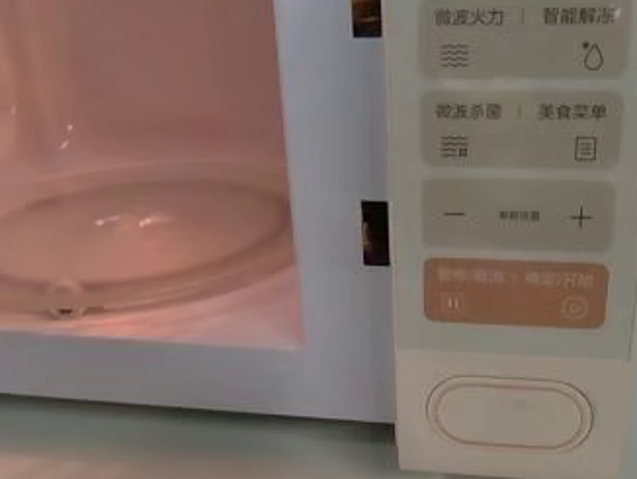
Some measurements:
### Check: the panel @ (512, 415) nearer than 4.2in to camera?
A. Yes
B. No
B

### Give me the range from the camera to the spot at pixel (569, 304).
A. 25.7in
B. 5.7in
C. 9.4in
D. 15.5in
C

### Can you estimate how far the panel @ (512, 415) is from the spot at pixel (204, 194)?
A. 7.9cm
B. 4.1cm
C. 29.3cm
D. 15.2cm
C

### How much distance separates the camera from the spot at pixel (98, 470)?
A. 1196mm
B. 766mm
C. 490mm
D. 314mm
D

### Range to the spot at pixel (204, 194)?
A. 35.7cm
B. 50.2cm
B

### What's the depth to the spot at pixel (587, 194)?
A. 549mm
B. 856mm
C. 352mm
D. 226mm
D

